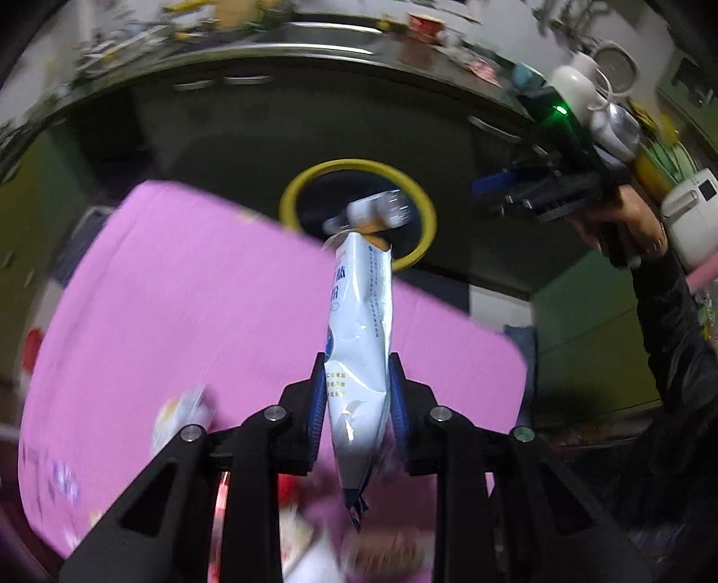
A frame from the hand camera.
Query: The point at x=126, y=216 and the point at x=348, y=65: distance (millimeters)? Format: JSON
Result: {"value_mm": 531}
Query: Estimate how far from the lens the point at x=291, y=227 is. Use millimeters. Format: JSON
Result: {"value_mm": 365}
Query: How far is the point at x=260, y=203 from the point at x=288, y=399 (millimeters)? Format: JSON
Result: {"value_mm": 1020}
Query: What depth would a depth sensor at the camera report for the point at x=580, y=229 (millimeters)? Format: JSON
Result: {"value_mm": 210}
